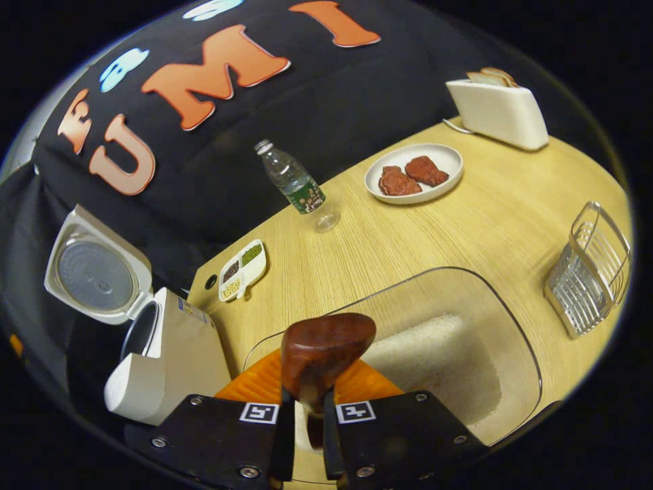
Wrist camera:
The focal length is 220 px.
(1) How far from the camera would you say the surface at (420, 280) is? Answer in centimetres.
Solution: 24.9 cm.
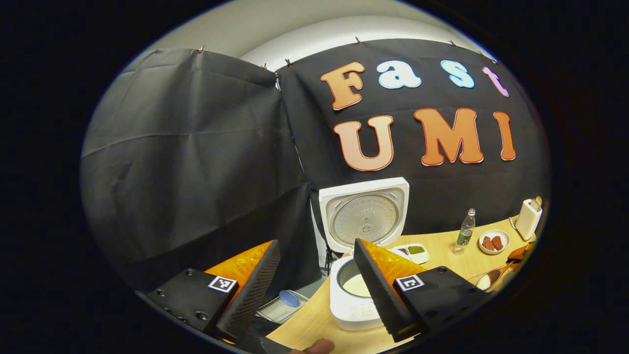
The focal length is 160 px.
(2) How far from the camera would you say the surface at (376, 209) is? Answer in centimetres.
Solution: 37.6 cm.
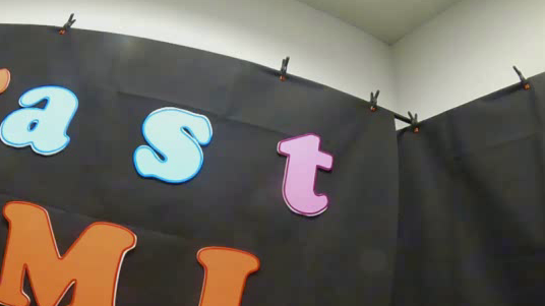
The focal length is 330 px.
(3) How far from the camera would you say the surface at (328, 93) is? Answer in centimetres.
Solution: 121.9 cm.
